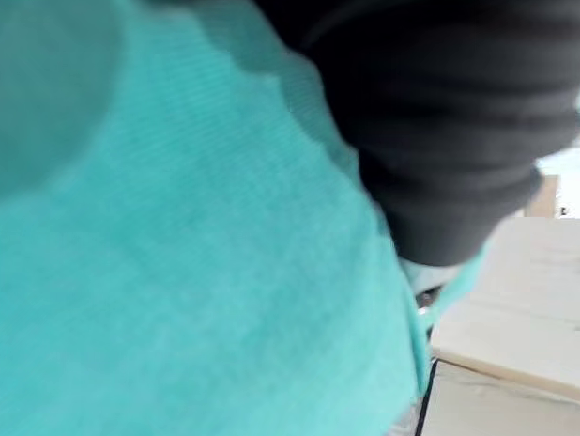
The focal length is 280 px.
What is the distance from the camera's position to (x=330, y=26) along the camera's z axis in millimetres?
51

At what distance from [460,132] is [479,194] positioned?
1.5cm

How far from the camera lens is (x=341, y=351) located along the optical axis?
0.202ft

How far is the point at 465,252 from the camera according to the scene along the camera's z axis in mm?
71

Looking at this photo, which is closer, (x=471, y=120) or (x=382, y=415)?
(x=471, y=120)

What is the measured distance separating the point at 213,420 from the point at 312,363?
0.021 metres

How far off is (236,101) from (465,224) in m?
0.055

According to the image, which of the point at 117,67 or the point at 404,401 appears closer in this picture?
the point at 117,67

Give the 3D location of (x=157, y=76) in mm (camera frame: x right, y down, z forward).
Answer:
(-21, -22, 46)

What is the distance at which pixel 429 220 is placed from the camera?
2.49 inches

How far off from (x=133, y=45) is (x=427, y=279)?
82 millimetres

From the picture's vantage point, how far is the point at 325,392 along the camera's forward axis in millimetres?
62

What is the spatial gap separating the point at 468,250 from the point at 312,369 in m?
0.049

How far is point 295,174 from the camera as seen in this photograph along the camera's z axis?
55 millimetres

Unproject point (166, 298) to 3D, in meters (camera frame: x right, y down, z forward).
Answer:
(-0.021, 0.014, 0.049)

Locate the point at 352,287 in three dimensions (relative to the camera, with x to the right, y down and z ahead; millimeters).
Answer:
(13, 15, 60)

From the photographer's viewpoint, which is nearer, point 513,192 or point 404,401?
point 513,192

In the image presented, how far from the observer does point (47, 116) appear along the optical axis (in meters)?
0.042

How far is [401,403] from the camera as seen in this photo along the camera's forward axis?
82 mm

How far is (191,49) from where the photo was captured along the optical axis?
0.153ft
